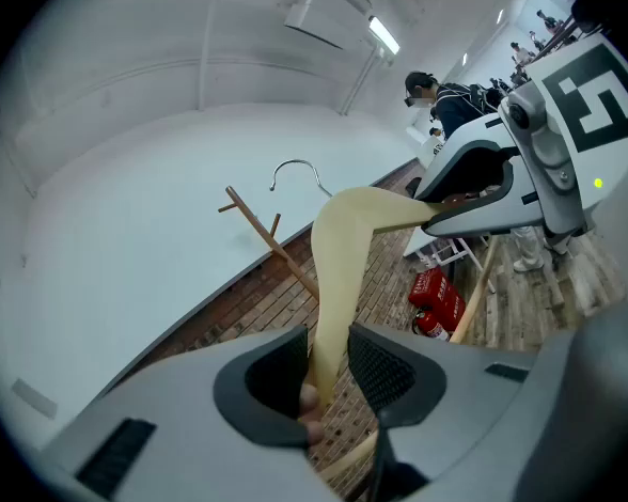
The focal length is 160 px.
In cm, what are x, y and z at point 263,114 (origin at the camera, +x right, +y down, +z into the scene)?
(-55.0, -143.2, 136.9)

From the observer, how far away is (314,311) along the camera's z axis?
0.858m

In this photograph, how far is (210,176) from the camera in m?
0.838

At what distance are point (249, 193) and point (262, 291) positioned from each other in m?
0.556

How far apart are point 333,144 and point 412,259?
1.395 m

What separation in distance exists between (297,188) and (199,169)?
646 millimetres

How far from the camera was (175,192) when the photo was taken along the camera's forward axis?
0.717 meters

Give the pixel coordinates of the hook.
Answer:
[297,161]

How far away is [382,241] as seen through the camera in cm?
129.7

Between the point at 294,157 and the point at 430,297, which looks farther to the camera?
the point at 294,157

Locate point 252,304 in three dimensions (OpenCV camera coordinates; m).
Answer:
(-0.312, 0.272, 0.771)

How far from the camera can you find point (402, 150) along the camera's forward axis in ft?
7.877

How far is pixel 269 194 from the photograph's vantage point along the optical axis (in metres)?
0.928

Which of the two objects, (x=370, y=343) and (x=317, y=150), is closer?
(x=370, y=343)

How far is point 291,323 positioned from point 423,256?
1.130 m

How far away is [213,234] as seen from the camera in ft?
2.322

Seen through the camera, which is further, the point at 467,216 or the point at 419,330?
the point at 419,330

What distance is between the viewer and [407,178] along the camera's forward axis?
7.223 ft
